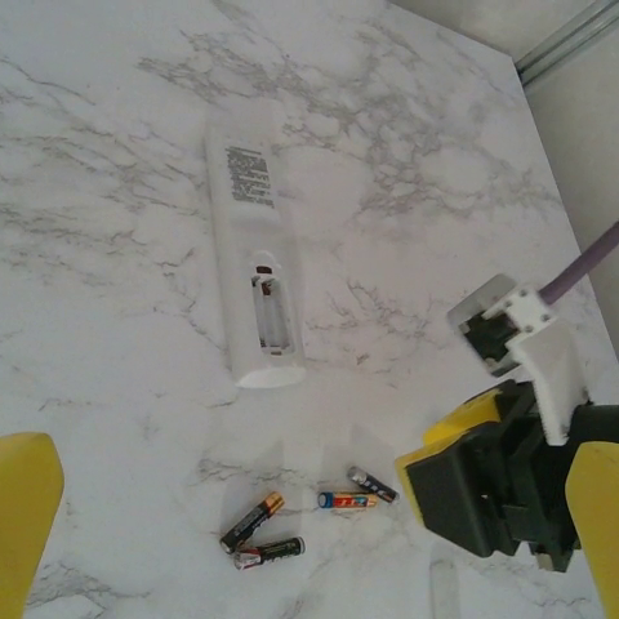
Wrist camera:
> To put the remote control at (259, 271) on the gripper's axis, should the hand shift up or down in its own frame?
down
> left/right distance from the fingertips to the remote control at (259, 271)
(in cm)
left 3.8
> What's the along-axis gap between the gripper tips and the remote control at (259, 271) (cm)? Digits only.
22.7
